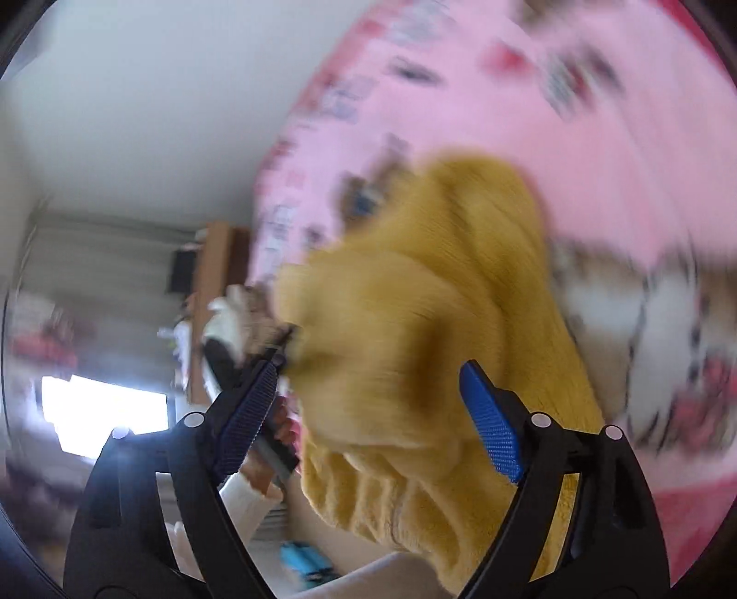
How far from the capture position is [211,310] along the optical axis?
4.773 feet

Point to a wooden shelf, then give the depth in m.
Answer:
(212, 285), 1.477 m

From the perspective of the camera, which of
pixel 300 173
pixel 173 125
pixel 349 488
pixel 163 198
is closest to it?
pixel 349 488

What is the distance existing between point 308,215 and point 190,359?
114.6 centimetres

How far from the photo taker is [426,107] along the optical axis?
0.366 meters

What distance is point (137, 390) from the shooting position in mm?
1570

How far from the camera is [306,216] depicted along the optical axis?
70.0 centimetres

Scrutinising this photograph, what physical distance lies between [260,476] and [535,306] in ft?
1.286

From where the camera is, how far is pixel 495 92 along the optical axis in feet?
0.825

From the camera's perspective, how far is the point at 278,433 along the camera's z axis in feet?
1.129

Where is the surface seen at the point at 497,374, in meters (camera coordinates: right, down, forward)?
(0.097, 0.061, 0.183)

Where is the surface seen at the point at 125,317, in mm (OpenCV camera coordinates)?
(-1816, 204, 1568)

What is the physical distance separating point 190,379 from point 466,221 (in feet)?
5.132

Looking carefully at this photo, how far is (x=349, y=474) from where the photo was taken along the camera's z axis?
0.380 meters

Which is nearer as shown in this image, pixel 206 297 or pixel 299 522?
pixel 206 297

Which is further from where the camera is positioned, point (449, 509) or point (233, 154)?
point (233, 154)

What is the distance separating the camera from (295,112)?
100.8 cm

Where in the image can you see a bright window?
[105,405]

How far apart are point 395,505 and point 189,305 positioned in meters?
1.717
